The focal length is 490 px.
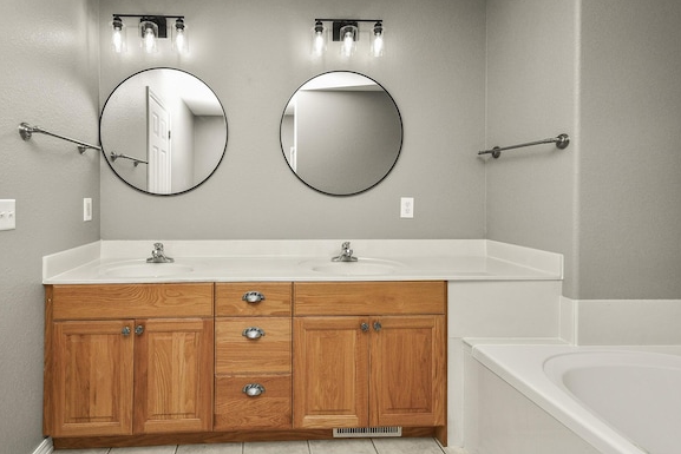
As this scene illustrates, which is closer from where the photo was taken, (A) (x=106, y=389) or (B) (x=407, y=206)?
(A) (x=106, y=389)

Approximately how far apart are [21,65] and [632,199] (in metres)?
2.42

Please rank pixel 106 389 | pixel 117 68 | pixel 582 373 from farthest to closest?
1. pixel 117 68
2. pixel 106 389
3. pixel 582 373

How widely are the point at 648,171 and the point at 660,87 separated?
0.34 meters

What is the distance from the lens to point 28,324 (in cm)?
193

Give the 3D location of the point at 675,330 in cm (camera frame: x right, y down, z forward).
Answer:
(137, 42, 201)

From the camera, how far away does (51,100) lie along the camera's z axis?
206 centimetres

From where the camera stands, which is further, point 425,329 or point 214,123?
point 214,123

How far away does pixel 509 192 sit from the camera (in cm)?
254

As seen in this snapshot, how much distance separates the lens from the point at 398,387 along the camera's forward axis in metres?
2.17

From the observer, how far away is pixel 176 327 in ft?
6.86

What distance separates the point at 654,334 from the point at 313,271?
56.8 inches

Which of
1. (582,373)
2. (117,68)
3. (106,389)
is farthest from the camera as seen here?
(117,68)

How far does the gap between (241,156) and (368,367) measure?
1.32m

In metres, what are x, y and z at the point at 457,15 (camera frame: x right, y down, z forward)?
(0.66, -1.19, 2.76)

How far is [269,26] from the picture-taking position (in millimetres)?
2685

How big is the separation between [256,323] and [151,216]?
0.98 meters

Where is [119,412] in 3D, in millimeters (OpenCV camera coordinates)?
(-914, 768, 2076)

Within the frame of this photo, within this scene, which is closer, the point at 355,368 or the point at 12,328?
the point at 12,328

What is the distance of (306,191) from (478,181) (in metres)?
0.98

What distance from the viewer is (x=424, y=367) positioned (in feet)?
7.13

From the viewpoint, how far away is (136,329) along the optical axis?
6.79 feet

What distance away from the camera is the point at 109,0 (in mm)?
2616
